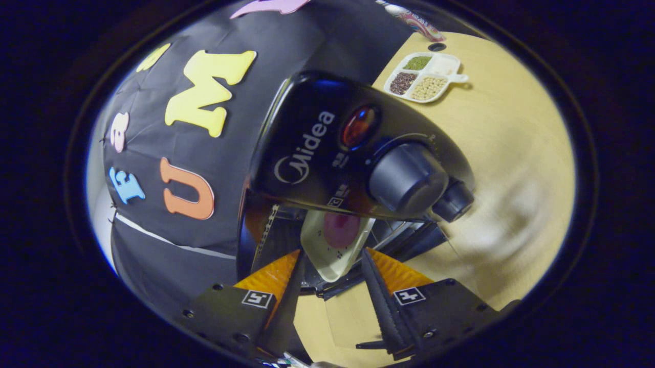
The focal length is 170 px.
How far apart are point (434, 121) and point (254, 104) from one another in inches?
19.22

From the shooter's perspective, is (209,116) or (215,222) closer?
(209,116)

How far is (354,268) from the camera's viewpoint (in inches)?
8.57

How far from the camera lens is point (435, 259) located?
0.147 m

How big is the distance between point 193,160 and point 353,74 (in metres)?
0.615

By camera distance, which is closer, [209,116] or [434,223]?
[434,223]

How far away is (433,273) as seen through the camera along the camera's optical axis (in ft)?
0.461

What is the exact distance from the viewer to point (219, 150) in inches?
17.12

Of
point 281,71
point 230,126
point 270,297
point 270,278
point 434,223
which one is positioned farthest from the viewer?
point 230,126

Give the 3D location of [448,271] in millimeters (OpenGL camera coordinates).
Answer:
(140, -111, -125)

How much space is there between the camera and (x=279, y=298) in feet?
0.215

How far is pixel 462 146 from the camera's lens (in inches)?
5.77

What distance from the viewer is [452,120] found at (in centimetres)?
15.9

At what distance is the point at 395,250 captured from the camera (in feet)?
0.572

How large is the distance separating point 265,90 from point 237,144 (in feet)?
0.716

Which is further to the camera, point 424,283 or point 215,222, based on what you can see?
point 215,222

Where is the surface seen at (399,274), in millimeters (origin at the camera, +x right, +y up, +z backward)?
(46, -64, -84)

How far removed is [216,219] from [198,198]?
5.58 inches

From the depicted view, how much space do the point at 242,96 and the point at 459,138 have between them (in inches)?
22.05

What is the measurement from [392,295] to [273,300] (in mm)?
62

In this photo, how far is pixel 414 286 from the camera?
67 mm

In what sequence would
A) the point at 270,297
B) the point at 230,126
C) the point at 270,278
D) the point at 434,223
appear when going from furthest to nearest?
1. the point at 230,126
2. the point at 434,223
3. the point at 270,278
4. the point at 270,297

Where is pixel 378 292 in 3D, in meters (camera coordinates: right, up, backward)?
(0.029, -0.069, -0.073)
